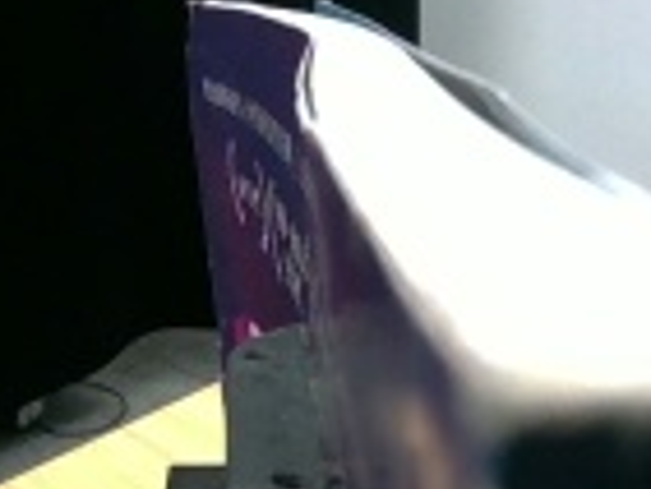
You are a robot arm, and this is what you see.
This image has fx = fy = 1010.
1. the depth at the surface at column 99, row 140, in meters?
1.67
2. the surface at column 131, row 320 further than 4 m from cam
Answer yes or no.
No
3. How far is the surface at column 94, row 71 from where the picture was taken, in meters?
1.63
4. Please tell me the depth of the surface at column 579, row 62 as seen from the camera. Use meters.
1.65
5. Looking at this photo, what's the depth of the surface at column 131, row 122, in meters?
1.70
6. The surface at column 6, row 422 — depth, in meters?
1.72
